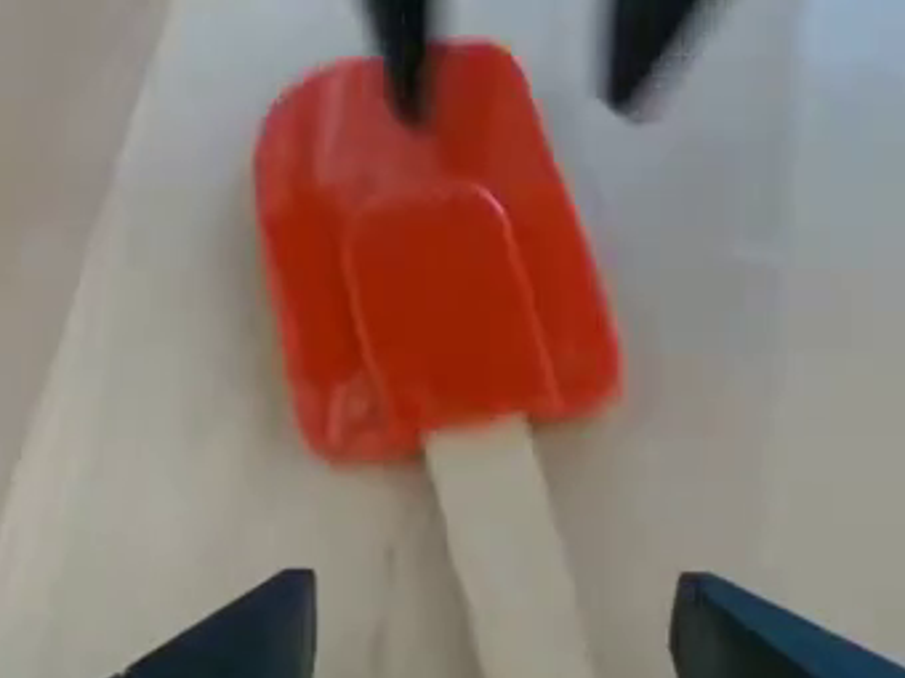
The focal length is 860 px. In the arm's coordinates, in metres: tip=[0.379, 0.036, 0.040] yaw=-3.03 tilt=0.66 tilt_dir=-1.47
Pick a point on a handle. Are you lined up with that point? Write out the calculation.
Handle: pixel (515, 666)
Going straight down, the gripper lands at: (466, 647)
Gap right in the picture: about 0.009 m
Gap up in the picture: about -0.003 m
Picture right, in the arm's axes = (cos(yaw), sin(yaw)) = (cos(-3.03), sin(-3.03)) = (-0.994, -0.111)
Picture up, in the arm's axes = (-sin(yaw), cos(yaw)) = (0.111, -0.994)
Move = gap right * picture right + gap up * picture up = 0.009 * (-0.994, -0.111) + (-0.003) * (0.111, -0.994) = (-0.009, 0.002) m
Target = tip + move = (0.379, 0.036) + (-0.009, 0.002) = (0.370, 0.038) m
Length of the move = sqrt((-0.009)^2 + 0.002^2) = 0.009 m
Lined up (within 0.02 m)? 0.009 < 0.02, so yes
